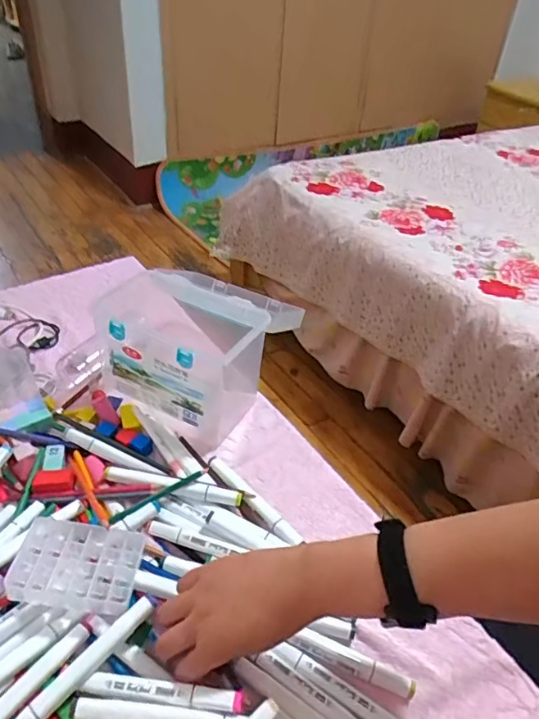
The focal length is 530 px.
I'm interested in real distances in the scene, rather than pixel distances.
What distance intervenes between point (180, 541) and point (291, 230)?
1.04 metres

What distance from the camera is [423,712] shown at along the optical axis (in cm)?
45.3

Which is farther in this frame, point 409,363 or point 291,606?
point 409,363

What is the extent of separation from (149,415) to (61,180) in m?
2.06

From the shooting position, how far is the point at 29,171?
2.42 m

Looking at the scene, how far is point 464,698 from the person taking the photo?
46.4cm

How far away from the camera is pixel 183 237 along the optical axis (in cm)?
211.8

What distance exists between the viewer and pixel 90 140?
8.014ft

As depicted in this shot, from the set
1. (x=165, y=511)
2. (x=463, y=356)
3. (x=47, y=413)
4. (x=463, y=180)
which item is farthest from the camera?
(x=463, y=180)

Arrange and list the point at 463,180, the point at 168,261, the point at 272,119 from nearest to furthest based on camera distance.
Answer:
the point at 463,180, the point at 168,261, the point at 272,119

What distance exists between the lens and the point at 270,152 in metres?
2.38

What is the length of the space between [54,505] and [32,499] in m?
0.03

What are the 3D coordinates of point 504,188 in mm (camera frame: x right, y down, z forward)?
(718, -522, 1626)

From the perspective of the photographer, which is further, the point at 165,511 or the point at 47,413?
the point at 47,413

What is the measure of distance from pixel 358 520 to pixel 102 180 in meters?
2.23

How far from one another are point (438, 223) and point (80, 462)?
106.9 cm

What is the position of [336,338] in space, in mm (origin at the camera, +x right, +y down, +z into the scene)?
(171, -53, 1362)

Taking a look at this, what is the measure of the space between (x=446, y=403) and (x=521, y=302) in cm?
24.9

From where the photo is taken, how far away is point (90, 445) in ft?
2.05

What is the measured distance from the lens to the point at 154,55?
1.97 meters

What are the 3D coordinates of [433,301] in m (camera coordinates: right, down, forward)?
(0.335, -0.118, 1.087)

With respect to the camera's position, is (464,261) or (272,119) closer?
(464,261)

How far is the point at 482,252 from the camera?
4.040 feet
